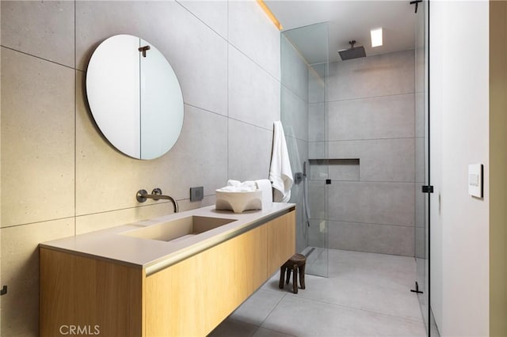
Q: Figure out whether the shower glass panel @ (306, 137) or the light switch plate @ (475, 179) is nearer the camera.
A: the light switch plate
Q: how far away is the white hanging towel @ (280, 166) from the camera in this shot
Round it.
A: 113 inches
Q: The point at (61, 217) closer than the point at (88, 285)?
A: no
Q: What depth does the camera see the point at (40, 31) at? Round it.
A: 46 inches
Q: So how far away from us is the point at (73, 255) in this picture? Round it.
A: 43 inches
